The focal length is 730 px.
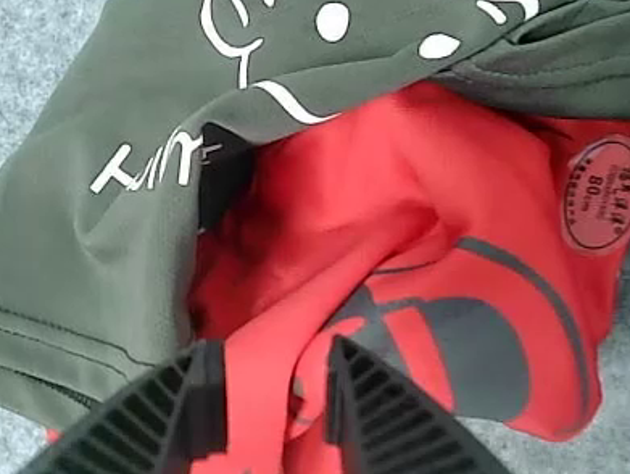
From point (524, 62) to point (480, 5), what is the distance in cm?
2.0

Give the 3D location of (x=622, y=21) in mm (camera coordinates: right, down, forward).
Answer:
(86, -61, 212)

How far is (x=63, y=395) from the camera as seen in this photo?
0.747 ft

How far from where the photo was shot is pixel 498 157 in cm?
21.4

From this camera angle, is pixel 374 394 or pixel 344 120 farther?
pixel 344 120

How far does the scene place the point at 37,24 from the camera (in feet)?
0.916

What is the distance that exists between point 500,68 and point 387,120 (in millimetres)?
34

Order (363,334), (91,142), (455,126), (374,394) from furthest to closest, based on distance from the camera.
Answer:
(91,142)
(455,126)
(363,334)
(374,394)

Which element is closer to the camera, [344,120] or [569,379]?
[569,379]

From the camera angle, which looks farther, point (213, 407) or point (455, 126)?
point (455, 126)

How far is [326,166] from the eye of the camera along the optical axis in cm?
23.2

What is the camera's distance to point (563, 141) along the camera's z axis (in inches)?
9.12

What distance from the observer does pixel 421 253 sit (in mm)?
204

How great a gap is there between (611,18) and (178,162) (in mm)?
128

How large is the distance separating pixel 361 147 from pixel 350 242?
0.029 metres

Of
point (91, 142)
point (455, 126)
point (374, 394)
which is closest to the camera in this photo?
point (374, 394)

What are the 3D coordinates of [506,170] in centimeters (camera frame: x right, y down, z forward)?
(5.4, -1.9, 21.1)

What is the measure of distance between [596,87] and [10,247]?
18.8 centimetres

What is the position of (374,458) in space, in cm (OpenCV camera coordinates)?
(0.8, 3.0, 9.9)

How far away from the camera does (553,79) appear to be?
213 millimetres

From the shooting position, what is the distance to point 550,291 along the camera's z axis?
0.634 ft

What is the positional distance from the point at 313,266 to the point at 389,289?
41 mm

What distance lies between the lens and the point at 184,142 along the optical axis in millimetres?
189
